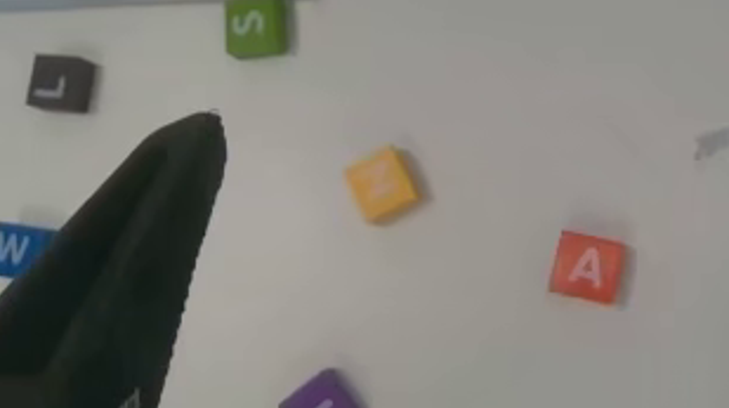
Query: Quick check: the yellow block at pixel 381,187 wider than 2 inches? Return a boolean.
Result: False
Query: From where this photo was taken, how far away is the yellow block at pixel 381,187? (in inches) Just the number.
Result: 15.1
